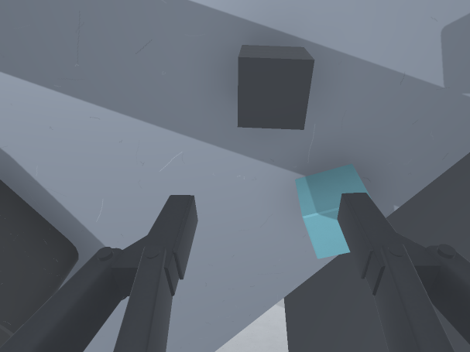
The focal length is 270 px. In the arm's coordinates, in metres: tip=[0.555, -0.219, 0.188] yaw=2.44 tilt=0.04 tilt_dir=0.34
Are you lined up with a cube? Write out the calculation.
Cube: pixel (325, 206)
Where the gripper would land: (263, 116)
Gap right in the picture ≈ 0.043 m
Gap up in the picture ≈ -0.051 m
Picture right, in the arm's axes = (cos(yaw), sin(yaw)) = (cos(2.44), sin(2.44)) = (-0.764, 0.645)
Picture up, in the arm's axes = (-sin(yaw), cos(yaw)) = (-0.645, -0.764)
Move = gap right × picture right + gap up × picture up = 0.043 × (-0.764, 0.645) + (-0.051) × (-0.645, -0.764) = (0.000, 0.067) m
Goal = tip + move = (0.555, -0.219) + (0.000, 0.067) = (0.555, -0.152) m
Distance to move = √(0.000² + 0.067²) = 0.067 m
Lined up (within 0.02 m)? 0.067 ≥ 0.02, so no
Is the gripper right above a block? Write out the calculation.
Block: pixel (273, 87)
Where the gripper would land: (263, 116)
Gap right in the picture ≈ 0.004 m
Gap up in the picture ≈ 0.034 m
Picture right, in the arm's axes = (cos(yaw), sin(yaw)) = (cos(2.44), sin(2.44)) = (-0.764, 0.645)
Picture up, in the arm's axes = (-sin(yaw), cos(yaw)) = (-0.645, -0.764)
Move = gap right × picture right + gap up × picture up = 0.004 × (-0.764, 0.645) + 0.034 × (-0.645, -0.764) = (-0.025, -0.023) m
Goal = tip + move = (0.555, -0.219) + (-0.025, -0.023) = (0.530, -0.242) m
Distance to move = √((-0.025)² + (-0.023)²) = 0.034 m
Lined up (within 0.02 m)? 0.034 ≥ 0.02, so no
